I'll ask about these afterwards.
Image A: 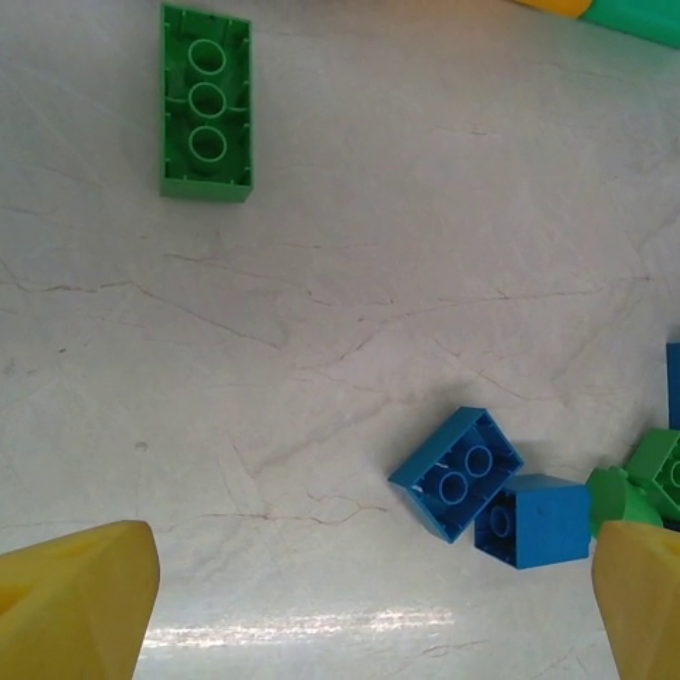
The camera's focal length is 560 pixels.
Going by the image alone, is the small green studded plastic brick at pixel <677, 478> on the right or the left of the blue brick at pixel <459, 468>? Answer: right
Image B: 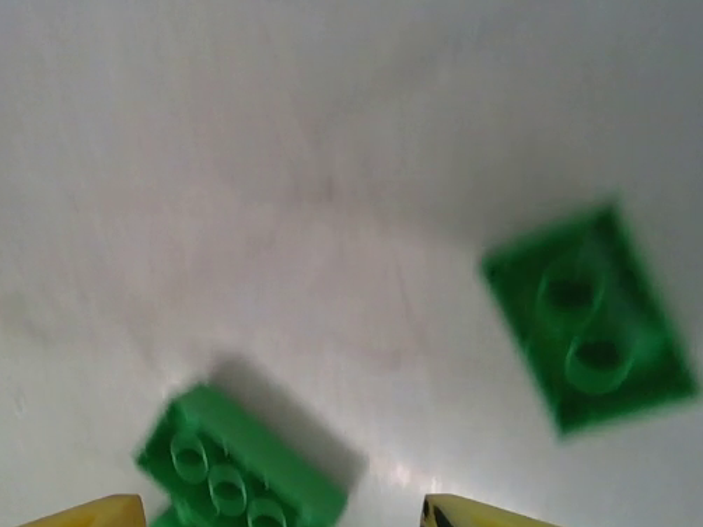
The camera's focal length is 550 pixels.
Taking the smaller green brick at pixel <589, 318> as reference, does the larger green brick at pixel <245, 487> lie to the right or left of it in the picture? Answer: left
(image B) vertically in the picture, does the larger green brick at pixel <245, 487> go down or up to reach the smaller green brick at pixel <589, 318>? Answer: up
